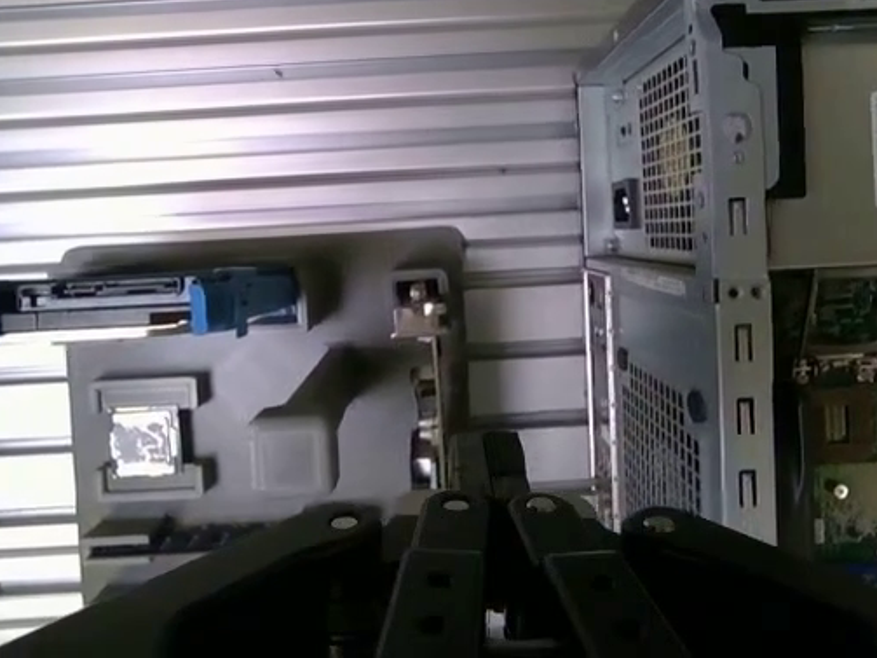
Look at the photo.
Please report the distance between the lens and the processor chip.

approx. 36.0 cm

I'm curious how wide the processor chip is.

approx. 3.6 cm

